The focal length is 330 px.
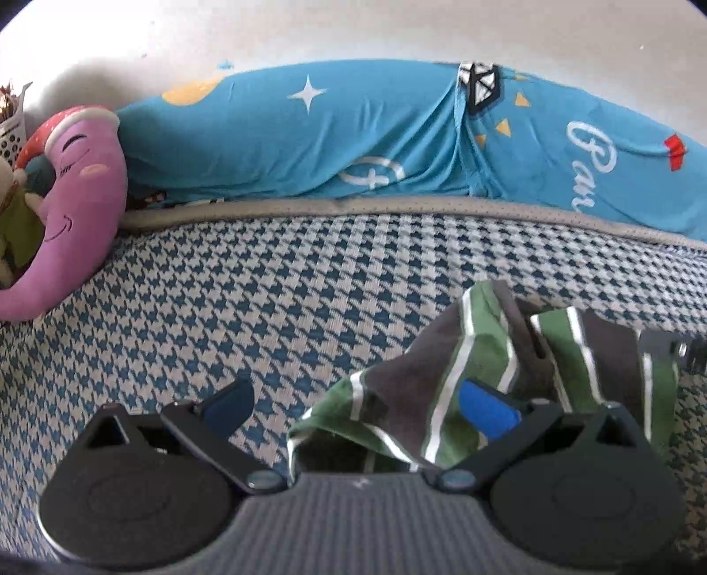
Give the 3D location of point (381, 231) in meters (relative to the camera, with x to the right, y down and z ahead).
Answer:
(0.022, -0.078, 0.345)

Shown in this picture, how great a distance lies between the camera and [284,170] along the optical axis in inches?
14.83

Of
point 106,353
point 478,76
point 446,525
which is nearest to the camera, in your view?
point 446,525

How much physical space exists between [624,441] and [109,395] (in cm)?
34.0

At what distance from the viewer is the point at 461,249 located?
1.051 ft

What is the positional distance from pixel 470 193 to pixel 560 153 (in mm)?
137

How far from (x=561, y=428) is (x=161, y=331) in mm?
310

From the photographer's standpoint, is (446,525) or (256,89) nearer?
(446,525)

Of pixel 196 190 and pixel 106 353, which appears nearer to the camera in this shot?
pixel 106 353

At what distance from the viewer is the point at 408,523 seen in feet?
0.156

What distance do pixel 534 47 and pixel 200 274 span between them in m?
0.523

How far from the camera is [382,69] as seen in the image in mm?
309

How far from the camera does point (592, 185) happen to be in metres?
0.337

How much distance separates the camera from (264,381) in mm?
233

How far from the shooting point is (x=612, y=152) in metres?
0.308

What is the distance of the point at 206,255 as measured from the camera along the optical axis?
332mm

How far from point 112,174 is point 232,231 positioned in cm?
18.5

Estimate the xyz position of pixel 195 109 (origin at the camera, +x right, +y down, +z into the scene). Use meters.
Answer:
(-0.224, -0.263, 0.346)

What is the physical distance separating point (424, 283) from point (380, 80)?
23.9 cm

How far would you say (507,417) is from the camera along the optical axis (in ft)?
0.312

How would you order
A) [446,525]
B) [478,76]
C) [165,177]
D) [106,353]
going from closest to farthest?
1. [446,525]
2. [106,353]
3. [478,76]
4. [165,177]

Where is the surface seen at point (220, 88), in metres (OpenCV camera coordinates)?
(-0.186, -0.284, 0.337)

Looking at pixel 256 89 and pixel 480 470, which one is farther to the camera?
pixel 256 89
